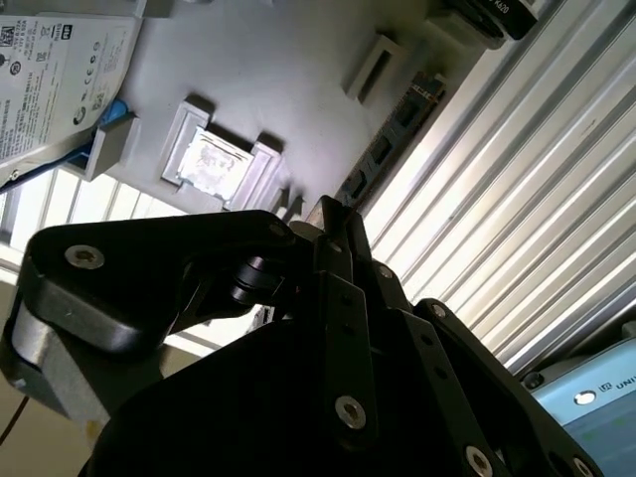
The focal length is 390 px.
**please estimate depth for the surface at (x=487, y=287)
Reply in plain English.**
In this image, the depth of the surface at (x=487, y=287) is roughly 12.2in.

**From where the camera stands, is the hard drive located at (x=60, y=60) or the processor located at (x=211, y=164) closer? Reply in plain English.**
Measured from the camera, the closer of the hard drive located at (x=60, y=60) and the processor located at (x=211, y=164) is the hard drive.

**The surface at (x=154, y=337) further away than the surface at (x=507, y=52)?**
Nope

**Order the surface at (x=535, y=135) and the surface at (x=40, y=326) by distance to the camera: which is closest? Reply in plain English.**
Of the surface at (x=535, y=135) and the surface at (x=40, y=326), the lower depth value goes to the surface at (x=40, y=326).

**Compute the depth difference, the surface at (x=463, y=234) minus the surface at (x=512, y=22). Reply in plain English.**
The surface at (x=463, y=234) is farther from the camera than the surface at (x=512, y=22) by 5.3in.

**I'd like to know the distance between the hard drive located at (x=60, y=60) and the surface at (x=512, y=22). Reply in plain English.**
The Euclidean distance from the hard drive located at (x=60, y=60) to the surface at (x=512, y=22) measures 7.0in.

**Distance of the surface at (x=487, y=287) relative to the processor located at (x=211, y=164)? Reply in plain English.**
The processor located at (x=211, y=164) and the surface at (x=487, y=287) sit about 9.0in from each other.

